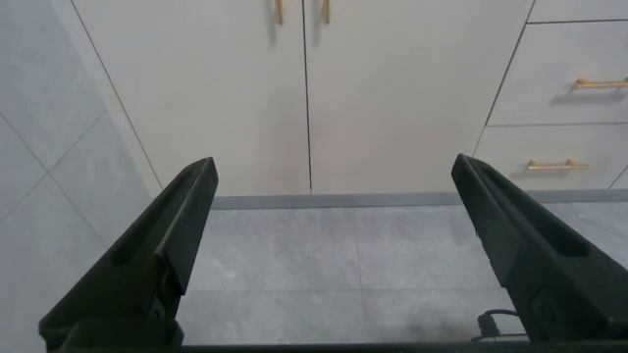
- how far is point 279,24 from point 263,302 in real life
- 65.8 centimeters
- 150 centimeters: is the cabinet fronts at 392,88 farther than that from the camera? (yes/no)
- no
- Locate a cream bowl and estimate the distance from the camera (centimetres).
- not in the image
